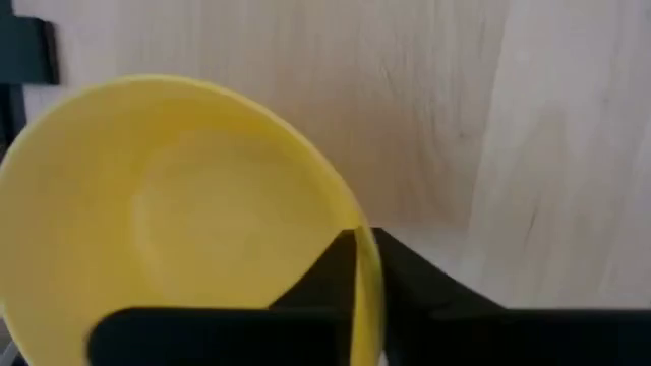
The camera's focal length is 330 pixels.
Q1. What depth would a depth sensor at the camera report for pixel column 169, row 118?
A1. Relative to the camera, pixel column 169, row 118 sits at a depth of 0.113 meters.

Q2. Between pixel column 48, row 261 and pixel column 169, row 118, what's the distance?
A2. The straight-line distance between pixel column 48, row 261 and pixel column 169, row 118 is 0.065 meters.

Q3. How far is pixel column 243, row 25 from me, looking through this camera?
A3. Pixel column 243, row 25 has a depth from the camera of 0.121 meters.

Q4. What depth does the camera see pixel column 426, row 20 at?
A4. From the lens, pixel column 426, row 20 is about 0.110 meters away.

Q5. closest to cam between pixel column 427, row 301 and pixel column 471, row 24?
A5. Of pixel column 427, row 301 and pixel column 471, row 24, the camera is closer to pixel column 427, row 301.

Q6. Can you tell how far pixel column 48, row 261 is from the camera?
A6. In camera coordinates, pixel column 48, row 261 has a depth of 0.114 meters.

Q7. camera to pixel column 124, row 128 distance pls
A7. Pixel column 124, row 128 has a depth from the camera of 0.113 meters.

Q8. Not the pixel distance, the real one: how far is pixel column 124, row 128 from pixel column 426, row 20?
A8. The straight-line distance between pixel column 124, row 128 and pixel column 426, row 20 is 0.109 meters.

